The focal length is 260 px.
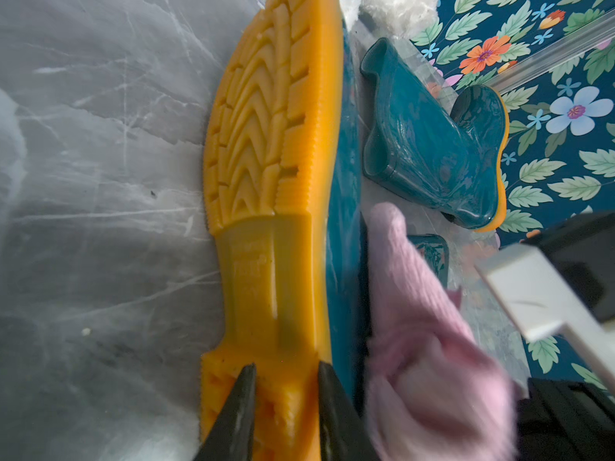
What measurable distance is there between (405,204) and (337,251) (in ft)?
0.562

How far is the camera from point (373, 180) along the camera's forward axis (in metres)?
0.227

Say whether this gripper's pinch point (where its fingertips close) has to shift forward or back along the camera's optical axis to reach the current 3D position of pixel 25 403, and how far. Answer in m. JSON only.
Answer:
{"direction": "back", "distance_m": 0.017}

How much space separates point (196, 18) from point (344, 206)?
13.6cm

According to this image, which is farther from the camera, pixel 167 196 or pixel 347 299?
pixel 347 299

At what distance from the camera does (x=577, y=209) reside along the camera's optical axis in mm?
528

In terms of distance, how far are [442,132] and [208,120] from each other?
8.53 inches

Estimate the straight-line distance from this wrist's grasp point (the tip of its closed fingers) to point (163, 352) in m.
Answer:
0.057

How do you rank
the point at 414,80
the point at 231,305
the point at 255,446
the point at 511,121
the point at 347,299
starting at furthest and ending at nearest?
the point at 511,121, the point at 414,80, the point at 347,299, the point at 231,305, the point at 255,446

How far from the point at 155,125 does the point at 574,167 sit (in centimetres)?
72.3

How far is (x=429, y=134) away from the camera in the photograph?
24.0cm

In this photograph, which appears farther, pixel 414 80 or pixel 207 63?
pixel 414 80

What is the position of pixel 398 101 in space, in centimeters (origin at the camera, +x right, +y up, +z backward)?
(7.5, 10.2, -22.1)

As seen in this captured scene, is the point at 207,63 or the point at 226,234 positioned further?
the point at 207,63

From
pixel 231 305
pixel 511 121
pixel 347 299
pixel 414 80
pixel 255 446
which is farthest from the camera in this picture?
pixel 511 121

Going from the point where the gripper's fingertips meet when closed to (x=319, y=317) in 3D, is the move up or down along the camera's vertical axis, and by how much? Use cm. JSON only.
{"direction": "up", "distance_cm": 2.1}

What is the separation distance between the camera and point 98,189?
0.332 ft

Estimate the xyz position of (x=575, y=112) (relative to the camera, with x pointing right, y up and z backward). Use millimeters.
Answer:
(518, 214, -529)

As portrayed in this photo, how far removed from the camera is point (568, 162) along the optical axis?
0.537 metres

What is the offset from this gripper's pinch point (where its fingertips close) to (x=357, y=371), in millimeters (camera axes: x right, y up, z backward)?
(34, -26, -56)

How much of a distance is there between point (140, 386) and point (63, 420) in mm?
23

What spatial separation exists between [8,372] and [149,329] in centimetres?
4.1

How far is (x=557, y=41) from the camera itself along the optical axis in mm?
528

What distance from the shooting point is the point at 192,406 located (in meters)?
0.110

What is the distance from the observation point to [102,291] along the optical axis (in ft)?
0.316

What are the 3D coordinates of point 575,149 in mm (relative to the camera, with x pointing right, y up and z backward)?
(518, 147, -529)

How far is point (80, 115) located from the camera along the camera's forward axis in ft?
0.334
